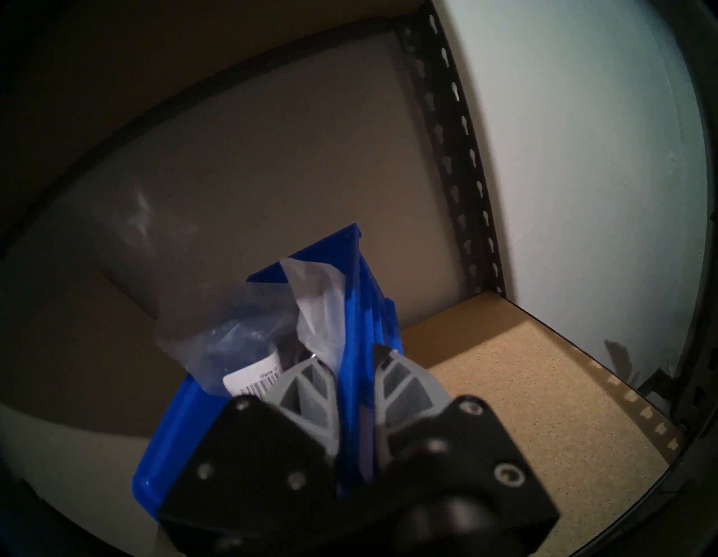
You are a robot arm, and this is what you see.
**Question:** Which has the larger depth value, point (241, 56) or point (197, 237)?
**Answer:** Point (197, 237).

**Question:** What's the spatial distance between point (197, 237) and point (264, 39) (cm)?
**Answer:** Around 21.8 centimeters.

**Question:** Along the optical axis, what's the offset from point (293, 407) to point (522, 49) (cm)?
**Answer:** Around 21.2 centimeters.

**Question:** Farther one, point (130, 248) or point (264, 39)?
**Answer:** Point (130, 248).

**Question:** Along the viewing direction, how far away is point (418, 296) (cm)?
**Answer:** Around 39.4 centimeters.

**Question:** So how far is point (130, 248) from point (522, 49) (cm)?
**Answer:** Around 56.3 centimeters.

